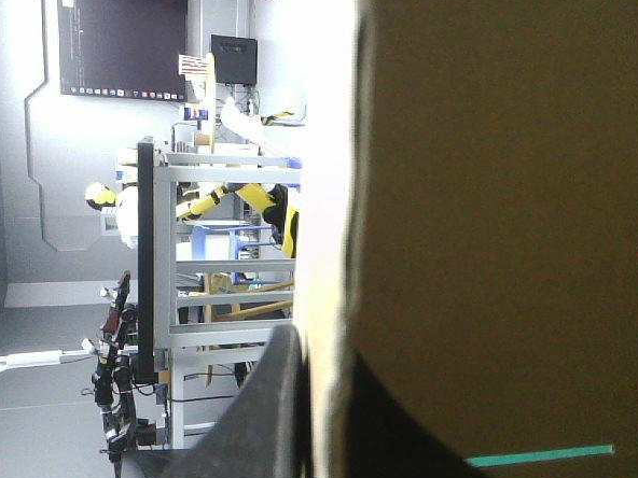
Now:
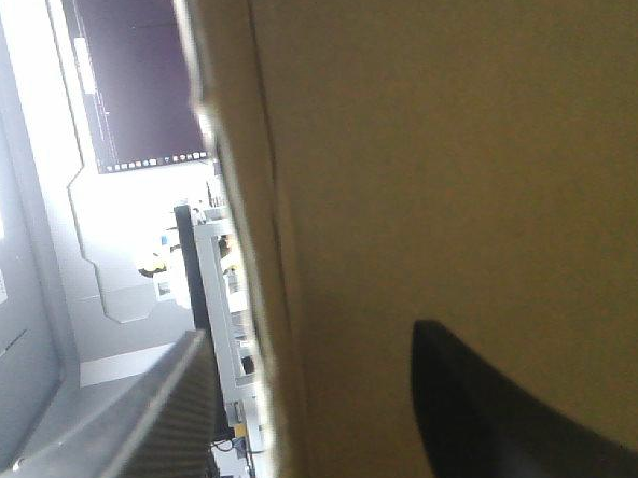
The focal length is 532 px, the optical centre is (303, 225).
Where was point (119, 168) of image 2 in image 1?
[83, 92]
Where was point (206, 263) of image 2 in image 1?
[161, 206]
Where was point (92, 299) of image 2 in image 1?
[31, 222]
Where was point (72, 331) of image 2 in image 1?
[6, 250]
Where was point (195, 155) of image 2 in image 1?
[166, 95]
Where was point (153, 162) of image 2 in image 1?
[120, 93]
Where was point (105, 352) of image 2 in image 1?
[36, 277]
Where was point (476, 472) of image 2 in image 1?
on the gripper
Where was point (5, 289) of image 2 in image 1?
out of view
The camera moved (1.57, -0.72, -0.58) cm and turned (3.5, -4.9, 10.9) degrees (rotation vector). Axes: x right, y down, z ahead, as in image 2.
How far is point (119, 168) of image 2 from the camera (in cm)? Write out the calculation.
Same point in image 1: (83, 92)
Lens distortion: small
With the camera's turn undone = (83, 92) rotated by (-3.5, 4.9, -10.9) degrees = (119, 167)
Shift in y = 167 − 168 = -1 px, too small to triangulate
Estimated depth ≈ 344.2 cm
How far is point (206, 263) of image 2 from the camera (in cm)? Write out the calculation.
Same point in image 1: (161, 206)
Lens distortion: small
With the camera's turn undone = (161, 206) rotated by (-3.5, 4.9, -10.9) degrees = (210, 261)
Shift in x = 210 − 206 = 4 px, too small to triangulate
Estimated depth ≈ 185.8 cm
